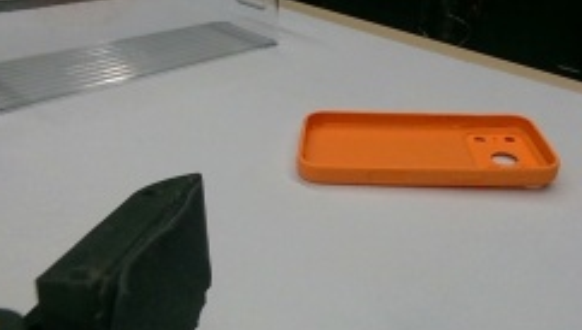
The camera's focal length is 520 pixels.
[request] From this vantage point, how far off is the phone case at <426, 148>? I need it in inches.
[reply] 12.9 in.
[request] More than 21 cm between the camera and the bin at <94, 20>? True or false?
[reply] True.
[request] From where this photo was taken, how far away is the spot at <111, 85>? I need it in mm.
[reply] 415 mm.
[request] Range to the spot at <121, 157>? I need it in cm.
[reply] 32.0 cm.
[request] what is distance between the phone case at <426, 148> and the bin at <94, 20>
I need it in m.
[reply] 0.245 m.
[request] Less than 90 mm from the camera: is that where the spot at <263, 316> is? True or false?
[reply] False.
